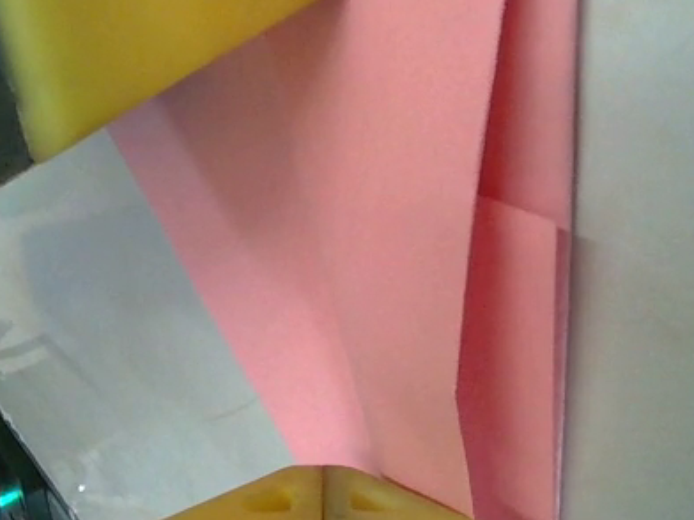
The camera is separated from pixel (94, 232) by 16.7 cm.
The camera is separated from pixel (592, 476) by 7.5 cm.
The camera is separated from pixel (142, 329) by 16.3 cm.
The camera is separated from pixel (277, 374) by 11.9 cm.
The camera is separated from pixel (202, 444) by 15.4 cm.
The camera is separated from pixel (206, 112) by 11.1 cm.
